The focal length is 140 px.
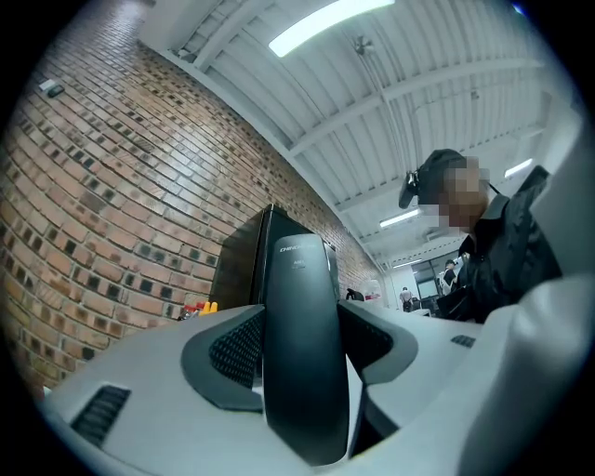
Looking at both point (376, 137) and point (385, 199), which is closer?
point (376, 137)

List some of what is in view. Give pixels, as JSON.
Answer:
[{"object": "handset", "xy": [299, 298]}]

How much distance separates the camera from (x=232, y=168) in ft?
2.697

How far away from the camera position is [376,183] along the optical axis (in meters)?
2.254

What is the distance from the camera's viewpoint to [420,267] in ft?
12.128

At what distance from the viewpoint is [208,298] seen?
495 millimetres

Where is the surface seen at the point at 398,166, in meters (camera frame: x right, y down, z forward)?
(1.656, -1.170, 1.917)

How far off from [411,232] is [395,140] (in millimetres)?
2685

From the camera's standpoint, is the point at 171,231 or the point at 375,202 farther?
the point at 375,202

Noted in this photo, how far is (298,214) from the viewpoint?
1.349 metres

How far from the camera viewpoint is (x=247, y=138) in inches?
41.02

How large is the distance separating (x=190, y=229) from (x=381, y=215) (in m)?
3.458

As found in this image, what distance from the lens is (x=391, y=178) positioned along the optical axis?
2.133 metres

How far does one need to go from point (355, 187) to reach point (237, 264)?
247.4cm

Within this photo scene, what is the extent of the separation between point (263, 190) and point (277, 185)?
0.223 metres

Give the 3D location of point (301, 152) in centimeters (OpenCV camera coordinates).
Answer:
(3.5, -121.4, 182.9)

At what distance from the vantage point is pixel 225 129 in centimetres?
84.3

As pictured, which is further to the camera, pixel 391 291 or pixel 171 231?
pixel 391 291
